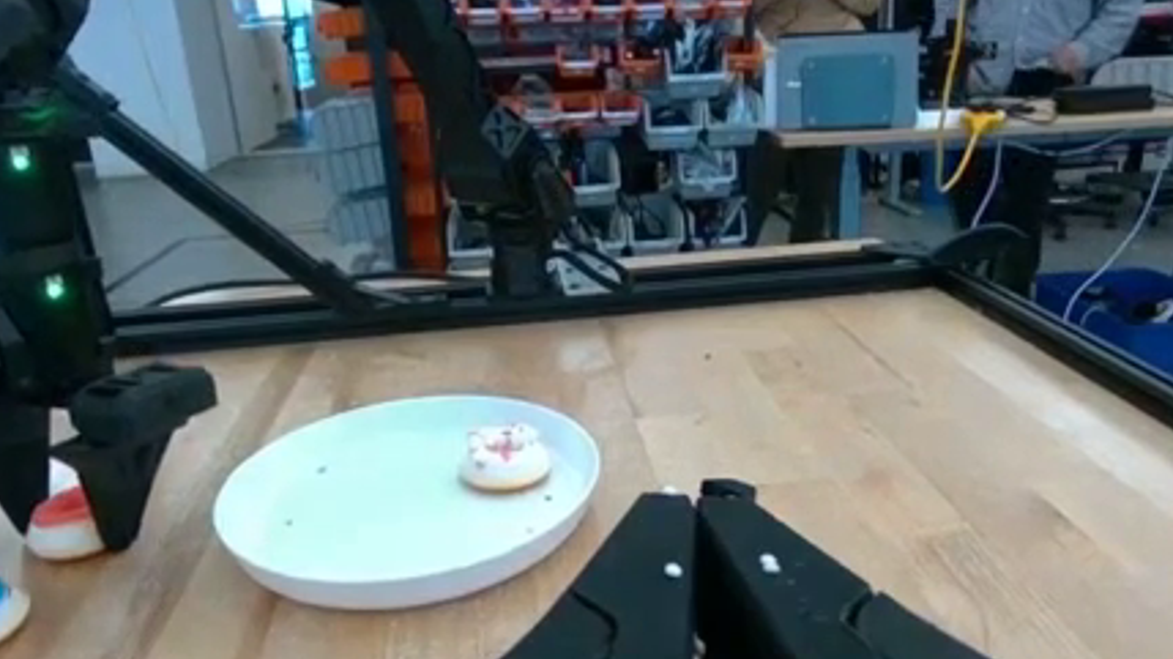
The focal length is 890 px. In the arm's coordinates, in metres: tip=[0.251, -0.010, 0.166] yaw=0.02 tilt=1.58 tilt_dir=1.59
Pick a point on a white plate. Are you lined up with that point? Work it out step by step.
White plate: pixel (359, 526)
Going straight down, the gripper lands: below the picture
Gap right in the picture ≈ -0.148 m
Gap up in the picture ≈ 0.301 m
Picture right, in the arm's axes = (cos(yaw), sin(yaw)) = (cos(0.02), sin(0.02)) = (1.000, 0.020)
Picture up, in the arm's axes = (-sin(yaw), cos(yaw)) = (-0.020, 1.000)
Move = gap right × picture right + gap up × picture up = -0.148 × (1.000, 0.020) + 0.301 × (-0.020, 1.000) = (-0.154, 0.298) m
Goal = tip + move = (0.251, -0.010) + (-0.154, 0.298) = (0.097, 0.288) m
Distance to move = √((-0.154)² + 0.298²) = 0.335 m
Lined up (within 0.02 m)? 0.335 ≥ 0.02, so no
